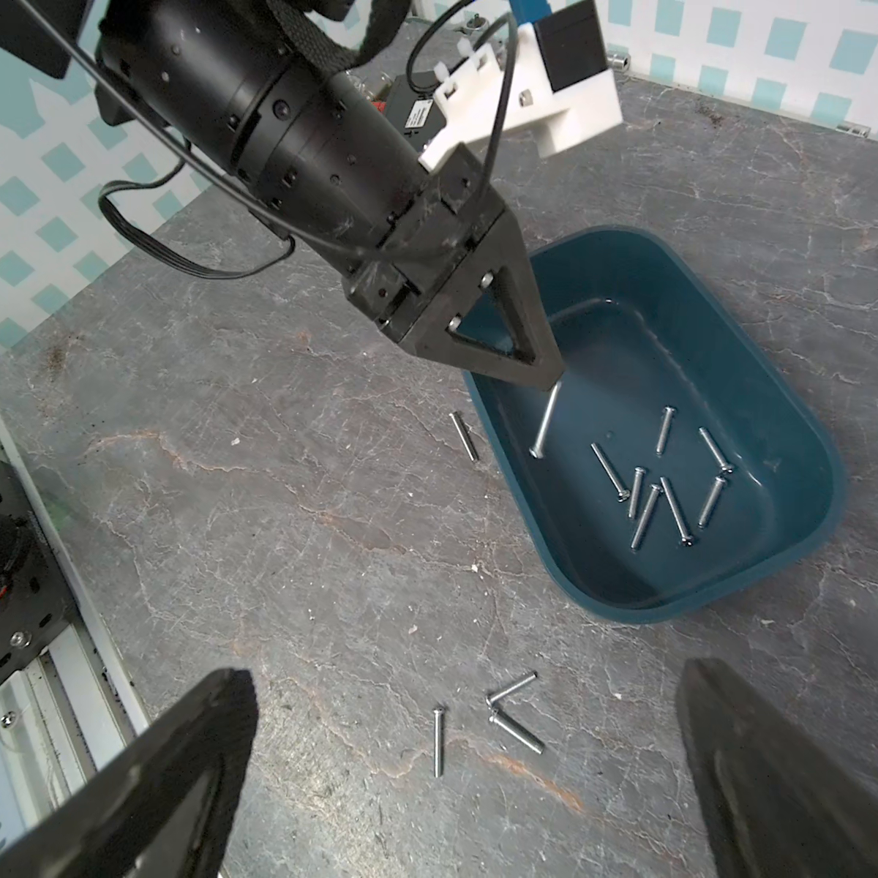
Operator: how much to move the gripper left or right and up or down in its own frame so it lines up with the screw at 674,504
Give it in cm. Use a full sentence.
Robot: Move the gripper 13.4 cm to the right and 9.9 cm down.
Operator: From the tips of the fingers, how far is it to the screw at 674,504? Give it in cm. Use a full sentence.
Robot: The distance separating the screw at 674,504 from the fingertips is 26.4 cm.
